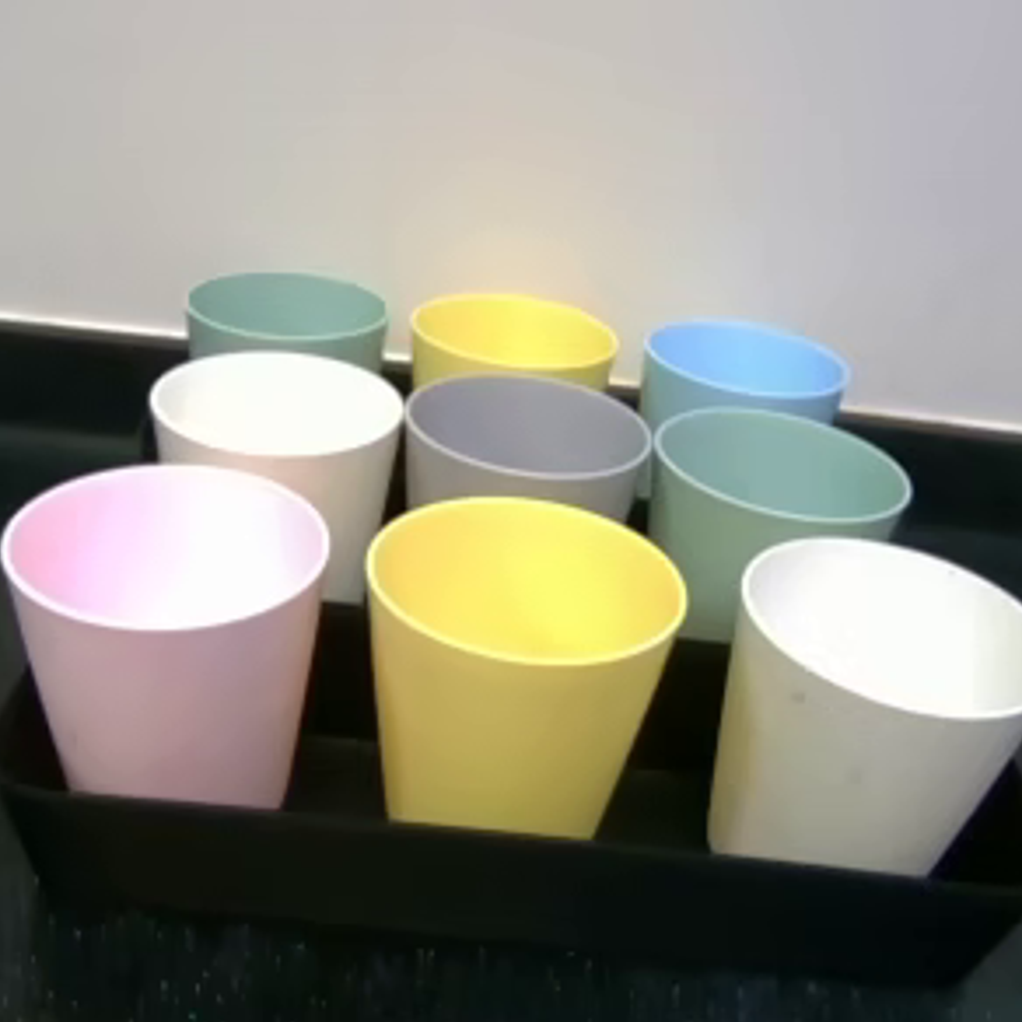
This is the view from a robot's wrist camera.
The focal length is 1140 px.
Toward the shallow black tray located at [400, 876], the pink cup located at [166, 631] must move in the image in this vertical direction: down.
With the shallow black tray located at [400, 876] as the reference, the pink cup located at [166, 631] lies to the left in the picture.
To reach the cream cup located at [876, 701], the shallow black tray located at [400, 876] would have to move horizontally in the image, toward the right.
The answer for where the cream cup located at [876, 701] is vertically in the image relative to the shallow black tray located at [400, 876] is up.
